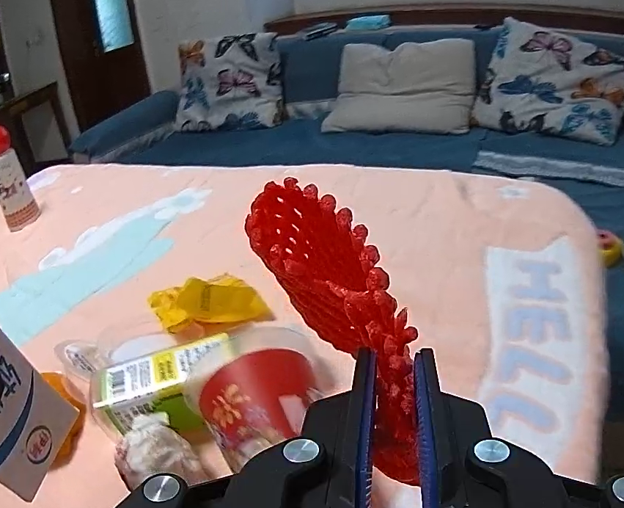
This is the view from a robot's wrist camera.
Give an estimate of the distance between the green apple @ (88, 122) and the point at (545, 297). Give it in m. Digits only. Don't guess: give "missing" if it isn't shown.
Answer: missing
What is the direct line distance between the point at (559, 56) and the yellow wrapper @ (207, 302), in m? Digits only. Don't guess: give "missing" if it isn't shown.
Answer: 1.669
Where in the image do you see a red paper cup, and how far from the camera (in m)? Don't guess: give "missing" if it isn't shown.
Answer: (257, 389), 0.237 meters
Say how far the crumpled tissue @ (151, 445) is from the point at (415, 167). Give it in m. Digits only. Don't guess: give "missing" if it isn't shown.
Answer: 1.297
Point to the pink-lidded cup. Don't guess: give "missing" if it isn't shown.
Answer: missing
